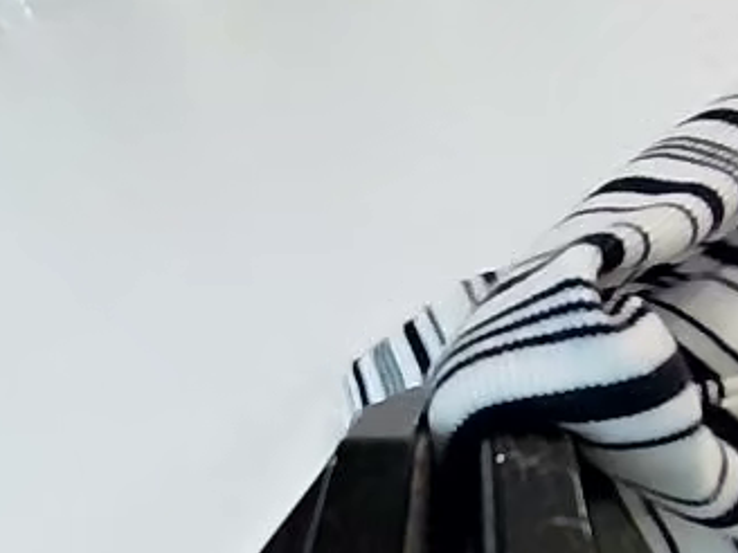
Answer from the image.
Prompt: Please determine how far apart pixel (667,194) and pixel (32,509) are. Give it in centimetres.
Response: That's roughly 17.5 centimetres.

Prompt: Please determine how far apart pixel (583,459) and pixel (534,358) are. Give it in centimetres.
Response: That's roughly 1.3 centimetres.

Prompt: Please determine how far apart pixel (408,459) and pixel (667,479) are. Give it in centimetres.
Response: That's roughly 2.9 centimetres.

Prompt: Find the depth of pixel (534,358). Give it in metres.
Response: I'd say 0.073 metres.

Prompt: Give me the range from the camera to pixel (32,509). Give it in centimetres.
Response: Maybe 18.8 centimetres.

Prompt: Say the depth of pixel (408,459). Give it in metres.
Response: Around 0.069 metres.

